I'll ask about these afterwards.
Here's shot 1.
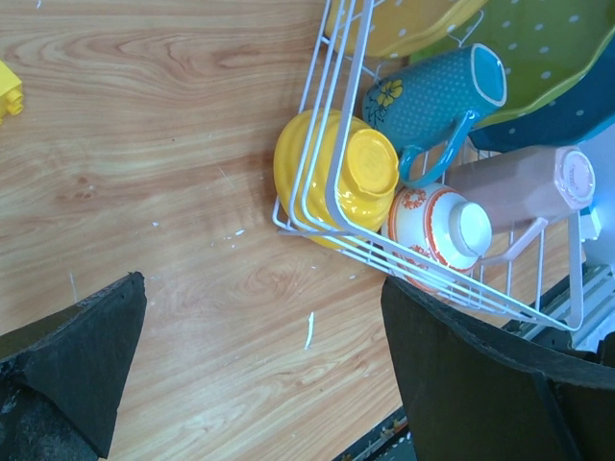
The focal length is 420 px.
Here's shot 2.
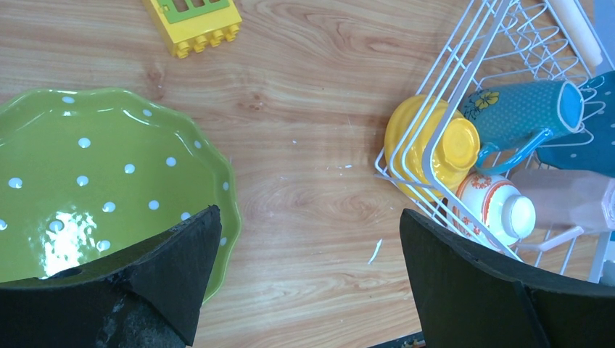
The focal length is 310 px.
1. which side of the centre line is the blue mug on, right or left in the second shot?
Right
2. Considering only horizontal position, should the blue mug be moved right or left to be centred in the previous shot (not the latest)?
Left
